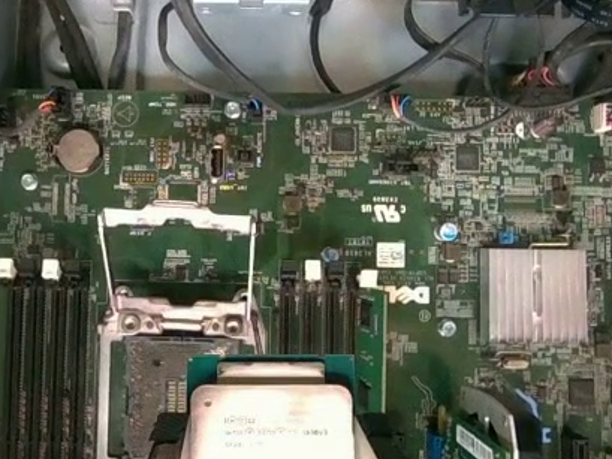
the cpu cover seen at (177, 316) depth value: 261 mm
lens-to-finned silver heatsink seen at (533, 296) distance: 276 mm
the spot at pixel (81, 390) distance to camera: 260 mm
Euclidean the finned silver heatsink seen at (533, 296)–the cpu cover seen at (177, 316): 158 mm
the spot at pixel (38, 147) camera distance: 265 mm
